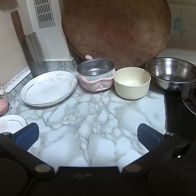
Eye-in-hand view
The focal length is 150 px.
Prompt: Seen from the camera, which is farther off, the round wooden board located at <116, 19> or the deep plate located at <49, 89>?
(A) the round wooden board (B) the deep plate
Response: B

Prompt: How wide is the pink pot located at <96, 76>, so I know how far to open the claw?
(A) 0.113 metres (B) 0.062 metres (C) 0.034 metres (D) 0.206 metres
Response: A

